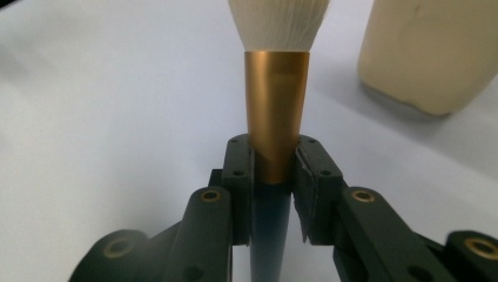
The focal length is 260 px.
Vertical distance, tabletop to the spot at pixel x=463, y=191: 0.0 cm
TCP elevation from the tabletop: 7.7 cm
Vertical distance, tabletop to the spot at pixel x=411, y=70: 3.9 cm
